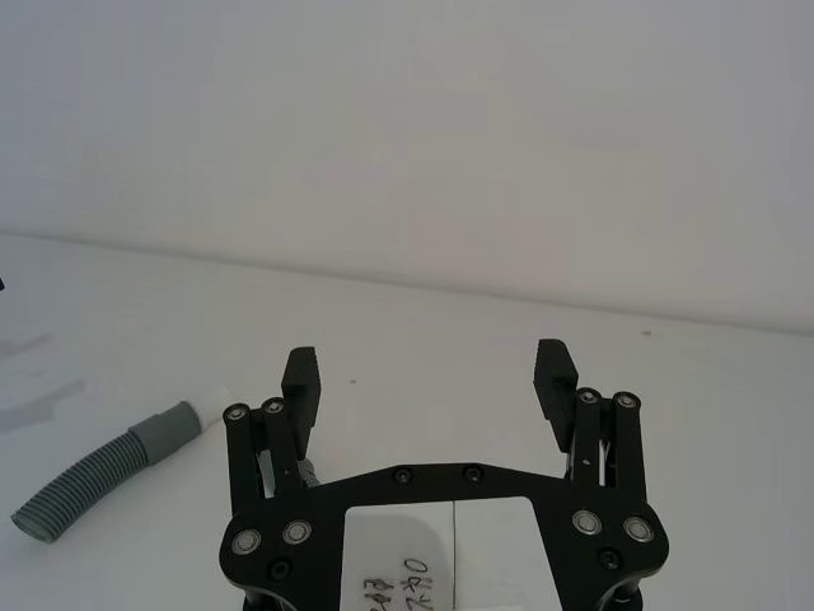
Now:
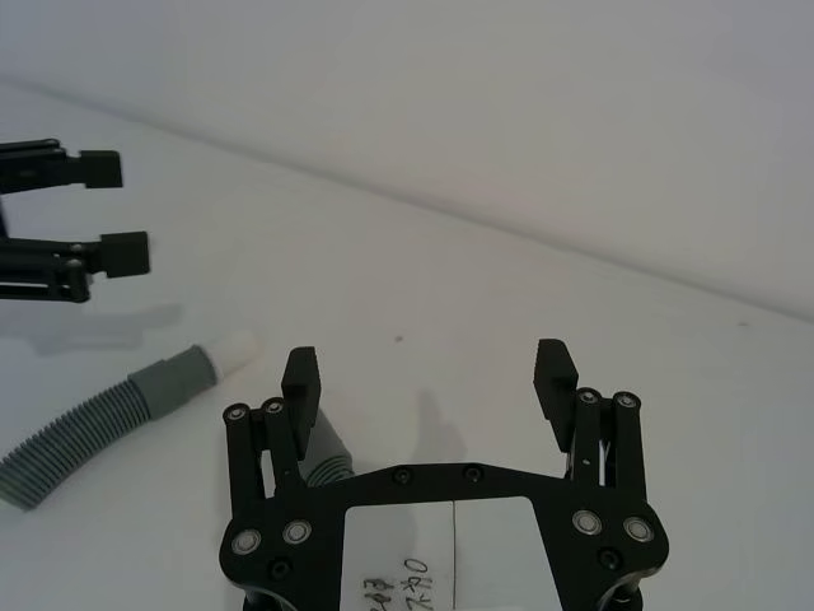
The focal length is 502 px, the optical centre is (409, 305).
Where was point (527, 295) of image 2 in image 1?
[464, 333]
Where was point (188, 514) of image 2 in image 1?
[183, 531]
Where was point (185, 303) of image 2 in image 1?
[173, 372]
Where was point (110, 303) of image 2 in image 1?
[110, 379]
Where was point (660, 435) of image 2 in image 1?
hidden
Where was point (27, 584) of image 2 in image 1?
[53, 597]
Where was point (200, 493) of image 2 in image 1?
[192, 514]
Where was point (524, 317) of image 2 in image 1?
[462, 350]
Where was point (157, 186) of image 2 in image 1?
[145, 284]
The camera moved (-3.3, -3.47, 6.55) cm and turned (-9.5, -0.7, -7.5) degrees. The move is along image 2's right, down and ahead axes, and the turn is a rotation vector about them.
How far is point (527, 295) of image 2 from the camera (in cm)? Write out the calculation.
Same point in image 1: (464, 333)
Lens distortion: small
Without the rotation = (464, 333) rotated by (9.5, 0.7, 7.5) degrees = (472, 257)
Disparity in x = 472 − 527 = -55 px
Pixels from centre = 472 − 409 = 63 px
Depth = (focal length × move right − pixels from centre × move ahead) ÷ disparity = (502 × (-3.3) − 63 × 6.55) ÷ (-55) = (-1656.6 − 412.65) ÷ (-55) = -2069.25 ÷ (-55) = 37.6 cm
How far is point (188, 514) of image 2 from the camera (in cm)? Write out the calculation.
Same point in image 1: (183, 531)
Lens distortion: small
Without the rotation = (183, 531) rotated by (9.5, 0.7, 7.5) degrees = (181, 408)
Disparity in y = 408 − 514 = -106 px
Pixels from centre = 408 − 305 = 103 px
Depth = (focal length × move down − pixels from centre × move ahead) ÷ disparity = (502 × (-3.47) − 103 × 6.55) ÷ (-106) = (-1741.94 − 674.65) ÷ (-106) = -2416.59 ÷ (-106) = 22.8 cm
